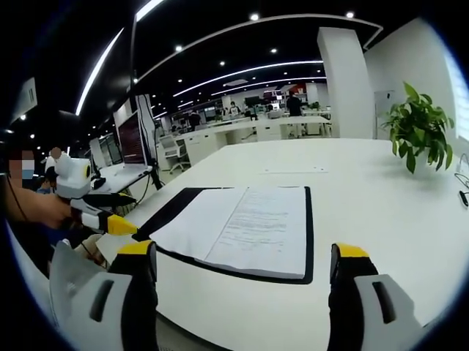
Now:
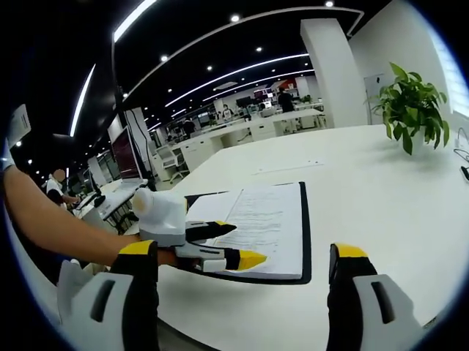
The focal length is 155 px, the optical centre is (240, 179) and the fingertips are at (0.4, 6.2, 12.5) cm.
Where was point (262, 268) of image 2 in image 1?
[265, 266]
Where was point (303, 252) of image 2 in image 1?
[306, 254]
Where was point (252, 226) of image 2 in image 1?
[257, 224]
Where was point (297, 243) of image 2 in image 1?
[301, 244]
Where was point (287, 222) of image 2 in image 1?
[292, 224]
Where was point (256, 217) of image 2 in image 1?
[261, 216]
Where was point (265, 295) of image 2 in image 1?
[267, 292]
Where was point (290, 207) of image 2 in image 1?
[295, 209]
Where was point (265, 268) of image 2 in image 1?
[269, 266]
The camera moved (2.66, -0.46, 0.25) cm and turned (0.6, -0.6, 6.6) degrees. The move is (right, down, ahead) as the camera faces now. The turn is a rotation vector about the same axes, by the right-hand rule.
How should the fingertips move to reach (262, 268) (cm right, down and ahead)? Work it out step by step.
Same point in image 1: (265, 266)
Lens distortion: too large to triangulate
Depth ≈ 22.6 cm
Right of the camera ≈ 3.6 cm
Down from the camera ≈ 14.8 cm
Offset = (right, down, depth) − fingertips = (3.6, 14.8, 22.6) − (0.4, 6.2, 12.5) = (3.2, 8.6, 10.1) cm
Between the fingers? no
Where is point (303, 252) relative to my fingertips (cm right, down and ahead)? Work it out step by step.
Same point in image 1: (306, 254)
Lens distortion: too large to triangulate
Depth ≈ 23.3 cm
Right of the camera ≈ 10.9 cm
Down from the camera ≈ 12.8 cm
Offset = (right, down, depth) − fingertips = (10.9, 12.8, 23.3) − (0.4, 6.2, 12.5) = (10.5, 6.6, 10.8) cm
Between the fingers? no
